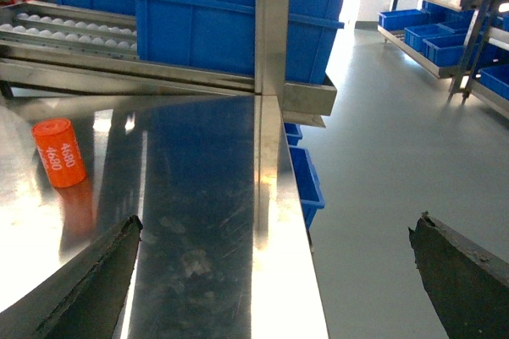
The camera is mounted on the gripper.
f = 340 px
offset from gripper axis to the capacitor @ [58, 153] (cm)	left by 24.9, down by 14.9
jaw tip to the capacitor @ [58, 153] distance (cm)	41.3
